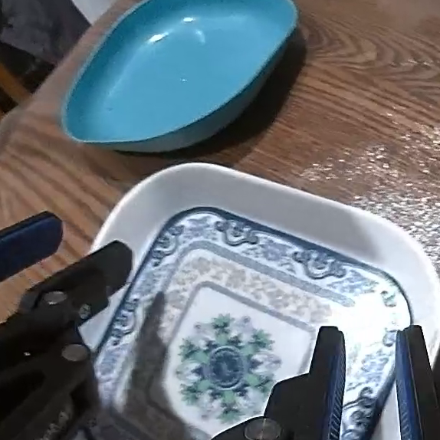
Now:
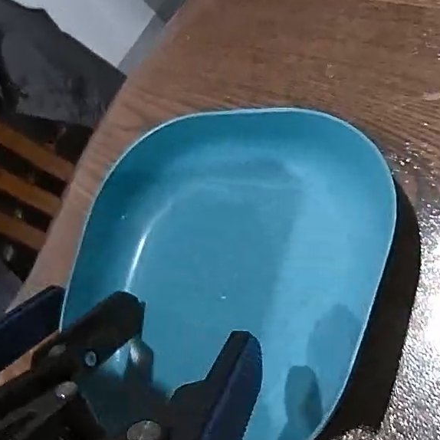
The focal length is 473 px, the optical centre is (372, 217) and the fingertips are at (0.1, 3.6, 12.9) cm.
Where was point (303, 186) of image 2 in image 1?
[241, 27]
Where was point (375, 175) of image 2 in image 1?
[288, 16]
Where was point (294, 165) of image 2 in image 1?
[238, 17]
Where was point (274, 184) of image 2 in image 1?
[223, 27]
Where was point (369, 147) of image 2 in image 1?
[290, 5]
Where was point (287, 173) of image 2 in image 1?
[232, 21]
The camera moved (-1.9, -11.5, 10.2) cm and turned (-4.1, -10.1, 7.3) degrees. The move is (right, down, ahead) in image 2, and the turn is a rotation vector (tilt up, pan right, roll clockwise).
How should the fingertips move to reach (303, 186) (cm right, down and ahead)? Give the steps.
In image 1: (241, 27)
Lens distortion: too large to triangulate
Depth ≈ 16.5 cm
Right of the camera = (x − centre x) × depth / focal length = (303 − 372) × 16.5 / 473 = -2.4 cm
Down from the camera = (y − centre y) × depth / focal length = (186 − 217) × 16.5 / 473 = -1.1 cm
From the fingertips = (right, down, depth) − fingertips = (-2.4, -1.1, 16.5) − (0.1, 3.6, 12.9) = (-2.5, -4.7, 3.6) cm
Between the fingers? no
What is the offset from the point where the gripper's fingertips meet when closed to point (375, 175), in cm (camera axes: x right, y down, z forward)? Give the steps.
In image 1: (288, 16)
Lens distortion: too large to triangulate
Depth ≈ 14.3 cm
Right of the camera = (x − centre x) × depth / focal length = (375 − 372) × 14.3 / 473 = 0.1 cm
Down from the camera = (y − centre y) × depth / focal length = (175 − 217) × 14.3 / 473 = -1.3 cm
From the fingertips = (right, down, depth) − fingertips = (0.1, -1.3, 14.3) − (0.1, 3.6, 12.9) = (0.0, -4.9, 1.4) cm
Between the fingers? no
